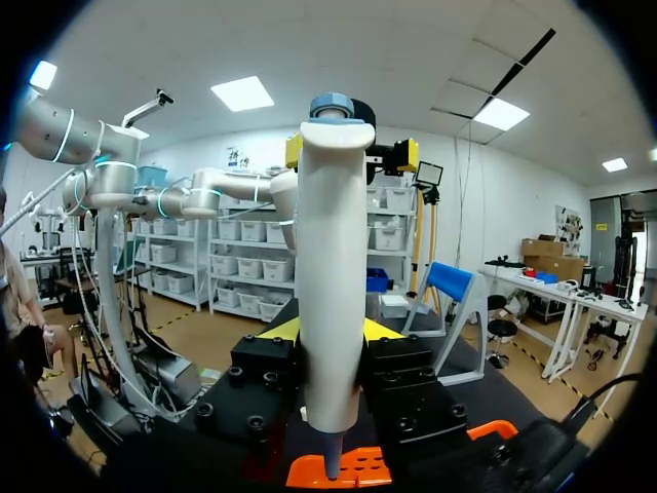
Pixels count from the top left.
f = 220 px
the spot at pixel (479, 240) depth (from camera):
2.59 m
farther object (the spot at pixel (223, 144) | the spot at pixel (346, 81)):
the spot at pixel (223, 144)
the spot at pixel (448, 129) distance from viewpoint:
2.43 m
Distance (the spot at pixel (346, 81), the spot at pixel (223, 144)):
2.16 m
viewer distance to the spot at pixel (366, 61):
1.41 m
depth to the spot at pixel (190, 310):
2.31 m
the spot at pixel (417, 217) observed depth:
2.04 m
